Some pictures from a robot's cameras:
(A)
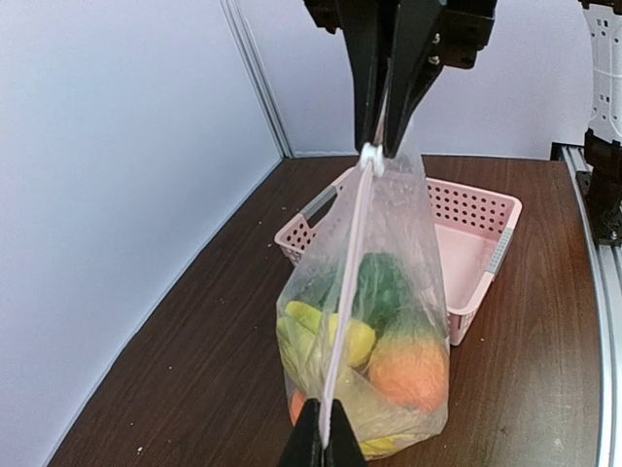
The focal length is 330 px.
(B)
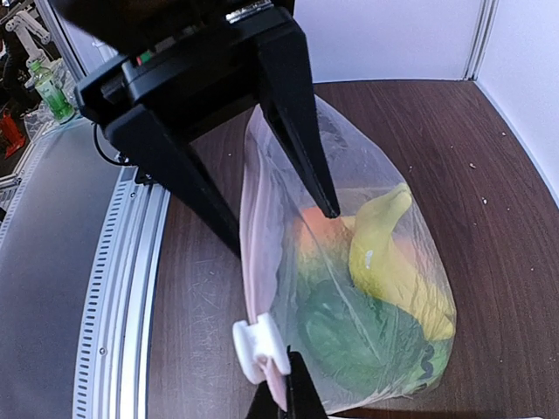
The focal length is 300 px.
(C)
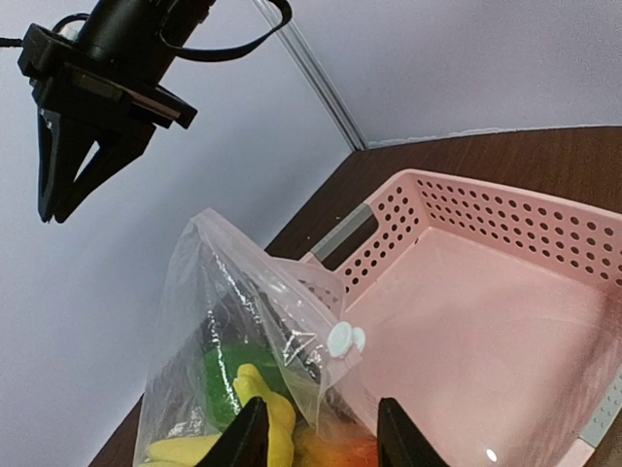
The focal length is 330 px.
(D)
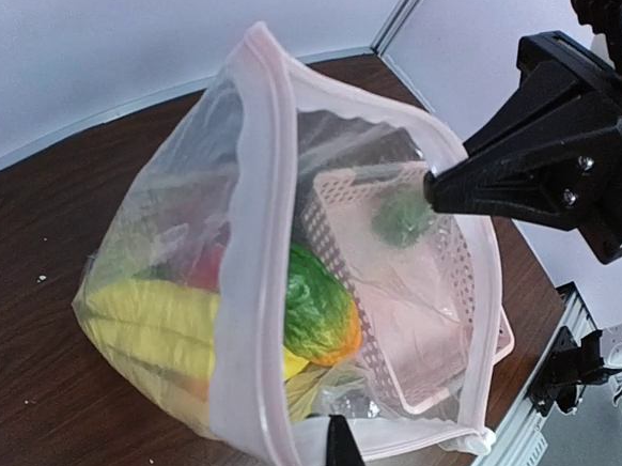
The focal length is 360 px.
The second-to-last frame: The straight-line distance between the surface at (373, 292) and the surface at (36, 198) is 52 cm.
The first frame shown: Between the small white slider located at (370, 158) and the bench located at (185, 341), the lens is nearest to the small white slider.
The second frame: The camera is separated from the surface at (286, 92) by 11 cm.
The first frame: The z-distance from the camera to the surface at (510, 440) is 25 cm.
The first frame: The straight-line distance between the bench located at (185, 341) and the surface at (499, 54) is 79 cm.
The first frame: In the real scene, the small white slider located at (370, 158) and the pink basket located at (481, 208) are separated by 36 cm, point to point.
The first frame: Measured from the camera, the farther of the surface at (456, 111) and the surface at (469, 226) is the surface at (456, 111).
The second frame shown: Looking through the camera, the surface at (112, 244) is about 44 cm away.
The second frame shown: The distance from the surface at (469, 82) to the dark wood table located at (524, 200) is 37 cm.
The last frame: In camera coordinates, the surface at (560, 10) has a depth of 44 cm.
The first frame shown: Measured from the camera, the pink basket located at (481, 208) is 43 cm away.
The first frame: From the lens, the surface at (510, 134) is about 62 cm away.
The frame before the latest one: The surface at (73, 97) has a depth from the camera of 10 cm.
